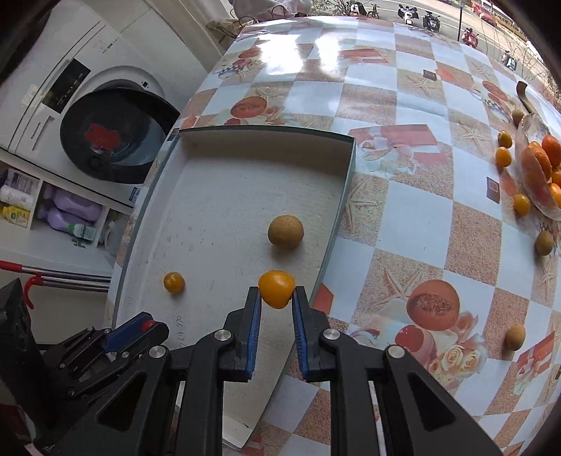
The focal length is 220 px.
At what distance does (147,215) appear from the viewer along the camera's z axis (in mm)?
224

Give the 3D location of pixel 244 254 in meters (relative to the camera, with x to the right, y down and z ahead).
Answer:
(-0.028, 0.013, 0.194)

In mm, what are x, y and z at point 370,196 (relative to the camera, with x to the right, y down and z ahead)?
(82, -37, 171)

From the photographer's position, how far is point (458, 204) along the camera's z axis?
14.0 cm

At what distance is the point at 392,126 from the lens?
0.175 meters

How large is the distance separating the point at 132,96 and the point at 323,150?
51.2 cm

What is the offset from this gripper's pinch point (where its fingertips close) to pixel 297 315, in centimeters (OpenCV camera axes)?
(0.9, -0.2, -3.5)

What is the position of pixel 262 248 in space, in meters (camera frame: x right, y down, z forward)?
(-0.011, 0.008, 0.189)

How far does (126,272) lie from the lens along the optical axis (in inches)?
8.37

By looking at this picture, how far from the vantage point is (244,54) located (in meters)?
0.290

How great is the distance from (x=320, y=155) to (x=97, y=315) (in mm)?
744

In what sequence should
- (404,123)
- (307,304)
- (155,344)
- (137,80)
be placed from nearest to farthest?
1. (307,304)
2. (155,344)
3. (404,123)
4. (137,80)

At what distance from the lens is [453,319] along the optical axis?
4.88 inches

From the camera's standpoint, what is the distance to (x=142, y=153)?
0.705 m

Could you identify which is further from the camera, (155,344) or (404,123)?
(404,123)

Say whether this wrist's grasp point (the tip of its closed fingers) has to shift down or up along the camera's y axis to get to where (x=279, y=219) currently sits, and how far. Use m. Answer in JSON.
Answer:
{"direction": "up", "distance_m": 0.052}

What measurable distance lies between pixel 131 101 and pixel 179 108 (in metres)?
0.563

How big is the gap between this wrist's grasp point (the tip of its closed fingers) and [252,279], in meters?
0.061

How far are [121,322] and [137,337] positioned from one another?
0.391ft

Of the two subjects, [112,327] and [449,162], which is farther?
[112,327]

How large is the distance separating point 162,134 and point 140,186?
0.333m

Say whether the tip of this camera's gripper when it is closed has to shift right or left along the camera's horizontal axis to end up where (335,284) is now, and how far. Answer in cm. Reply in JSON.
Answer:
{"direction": "right", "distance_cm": 4.7}

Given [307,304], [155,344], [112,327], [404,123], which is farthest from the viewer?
[112,327]

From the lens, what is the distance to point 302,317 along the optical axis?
9.1cm

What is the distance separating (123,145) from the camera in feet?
2.243

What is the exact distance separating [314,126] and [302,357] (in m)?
0.213
